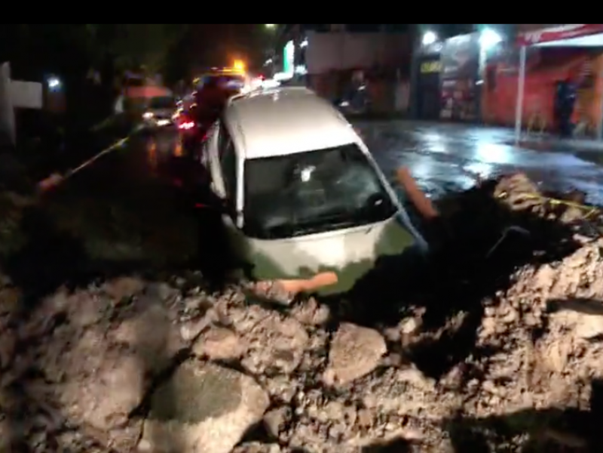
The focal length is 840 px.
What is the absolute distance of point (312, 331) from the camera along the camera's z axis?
5.91 m

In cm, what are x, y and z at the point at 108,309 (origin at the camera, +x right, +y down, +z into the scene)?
(-130, 56, 566)

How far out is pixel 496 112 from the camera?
1227 inches

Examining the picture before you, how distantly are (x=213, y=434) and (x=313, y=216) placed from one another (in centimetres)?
286

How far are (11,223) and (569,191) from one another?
813 cm

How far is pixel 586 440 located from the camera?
15.7ft

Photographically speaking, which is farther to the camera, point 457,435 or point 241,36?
point 241,36

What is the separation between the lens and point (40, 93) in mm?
22203

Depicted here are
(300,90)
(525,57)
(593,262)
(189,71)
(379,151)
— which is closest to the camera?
(593,262)

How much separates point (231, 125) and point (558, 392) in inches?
171

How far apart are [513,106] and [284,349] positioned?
25.4 m

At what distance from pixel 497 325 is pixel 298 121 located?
3.14 m

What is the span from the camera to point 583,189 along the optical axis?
14.1 m

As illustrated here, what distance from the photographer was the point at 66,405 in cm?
504

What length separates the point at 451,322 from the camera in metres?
5.85

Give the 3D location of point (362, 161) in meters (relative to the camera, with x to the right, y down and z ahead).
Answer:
(0.55, -0.60, 7.65)

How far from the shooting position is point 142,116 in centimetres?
4034

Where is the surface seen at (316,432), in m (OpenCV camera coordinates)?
(0.09, 1.18, 4.81)

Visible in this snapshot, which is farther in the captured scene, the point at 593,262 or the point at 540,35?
the point at 540,35

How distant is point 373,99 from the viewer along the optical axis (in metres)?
41.8

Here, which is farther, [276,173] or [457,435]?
[276,173]

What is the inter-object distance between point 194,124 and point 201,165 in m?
7.64

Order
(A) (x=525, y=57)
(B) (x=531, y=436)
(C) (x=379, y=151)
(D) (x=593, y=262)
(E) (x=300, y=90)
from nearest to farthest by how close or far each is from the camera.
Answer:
(B) (x=531, y=436), (D) (x=593, y=262), (E) (x=300, y=90), (C) (x=379, y=151), (A) (x=525, y=57)
